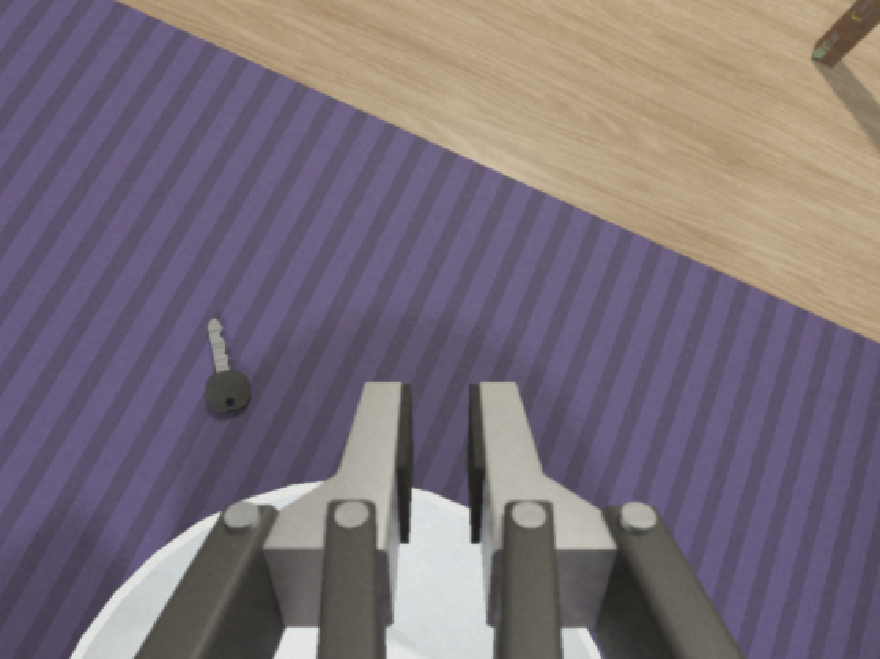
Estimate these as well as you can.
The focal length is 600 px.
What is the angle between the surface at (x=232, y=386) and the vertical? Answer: about 90°
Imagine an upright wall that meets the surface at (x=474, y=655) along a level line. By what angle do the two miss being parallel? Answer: about 52°
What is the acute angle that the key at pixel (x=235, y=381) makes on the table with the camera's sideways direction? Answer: about 75°
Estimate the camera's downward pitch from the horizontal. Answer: about 73°
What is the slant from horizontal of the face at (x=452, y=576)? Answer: about 48°
